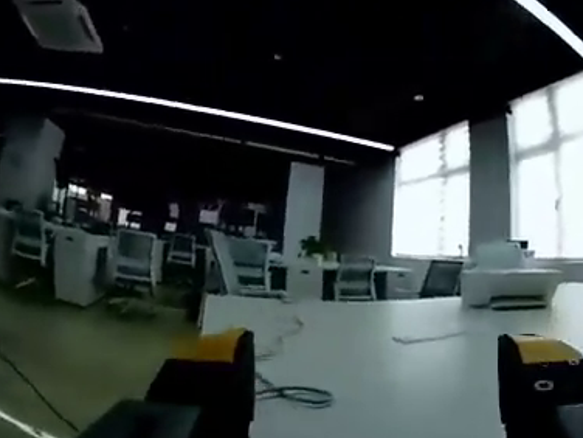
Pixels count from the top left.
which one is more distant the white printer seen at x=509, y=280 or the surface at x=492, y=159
The surface at x=492, y=159.
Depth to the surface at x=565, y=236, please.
2.15 m.
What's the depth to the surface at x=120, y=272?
3.07 m.
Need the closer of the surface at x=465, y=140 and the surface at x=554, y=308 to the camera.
The surface at x=554, y=308.
